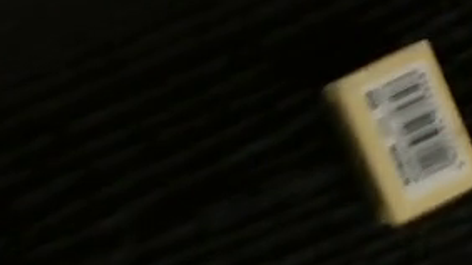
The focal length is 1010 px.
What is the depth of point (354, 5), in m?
0.21
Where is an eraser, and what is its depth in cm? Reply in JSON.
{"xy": [405, 131], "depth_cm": 20.5}
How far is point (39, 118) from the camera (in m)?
0.20
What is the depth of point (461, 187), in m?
0.21
